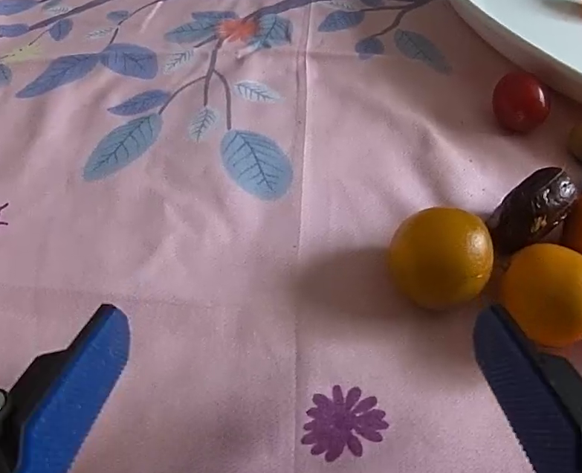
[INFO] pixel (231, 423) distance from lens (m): 0.137
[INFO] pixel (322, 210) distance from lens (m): 0.183
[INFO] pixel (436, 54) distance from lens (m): 0.241
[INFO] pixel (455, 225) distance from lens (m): 0.145
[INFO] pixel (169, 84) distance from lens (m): 0.226
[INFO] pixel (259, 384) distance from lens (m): 0.145
